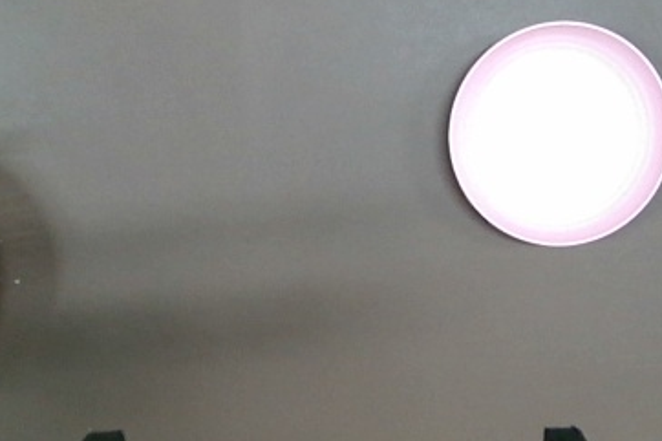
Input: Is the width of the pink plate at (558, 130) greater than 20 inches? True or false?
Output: False.
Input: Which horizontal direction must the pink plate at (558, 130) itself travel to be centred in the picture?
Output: Left.
